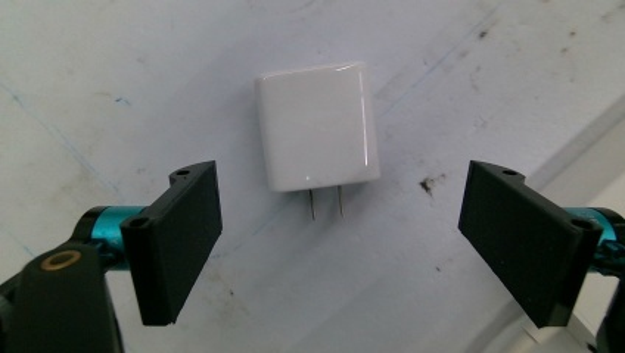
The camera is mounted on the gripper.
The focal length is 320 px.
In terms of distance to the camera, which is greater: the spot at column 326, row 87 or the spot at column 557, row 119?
the spot at column 557, row 119
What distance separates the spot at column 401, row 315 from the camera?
160 mm
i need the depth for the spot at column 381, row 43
153 mm
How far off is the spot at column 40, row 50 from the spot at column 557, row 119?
254 mm
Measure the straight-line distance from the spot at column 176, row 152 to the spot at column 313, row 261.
85 mm
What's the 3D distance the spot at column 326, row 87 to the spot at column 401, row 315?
117 mm
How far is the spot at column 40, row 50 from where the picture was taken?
151 mm
